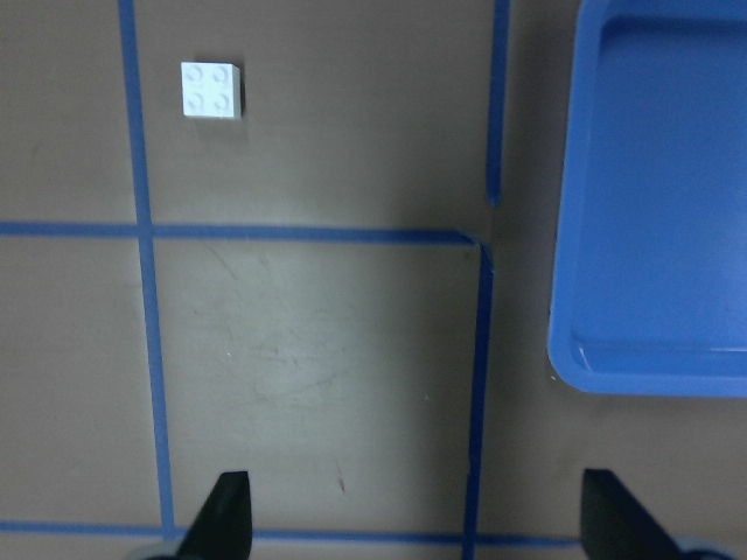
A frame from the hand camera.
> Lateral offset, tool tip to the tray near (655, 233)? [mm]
Estimate: 180 mm to the right.
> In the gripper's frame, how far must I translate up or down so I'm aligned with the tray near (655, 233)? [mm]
Go 66 mm up.
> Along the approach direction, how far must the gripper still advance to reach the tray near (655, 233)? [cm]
22.8 cm more.
